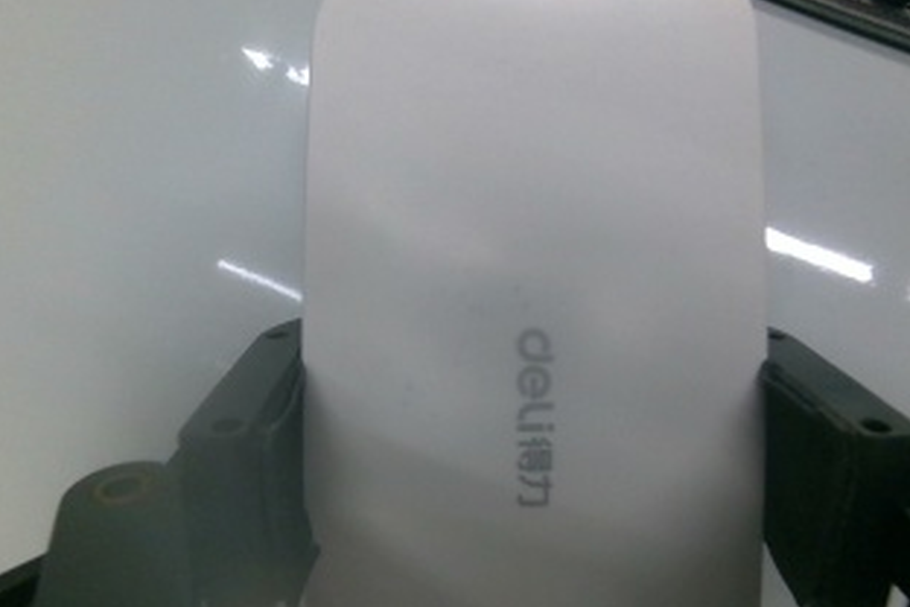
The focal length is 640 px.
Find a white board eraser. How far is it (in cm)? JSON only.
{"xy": [535, 310], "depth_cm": 8.3}
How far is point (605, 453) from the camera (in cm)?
8.2
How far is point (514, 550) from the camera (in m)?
0.083
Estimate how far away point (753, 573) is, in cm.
8.4
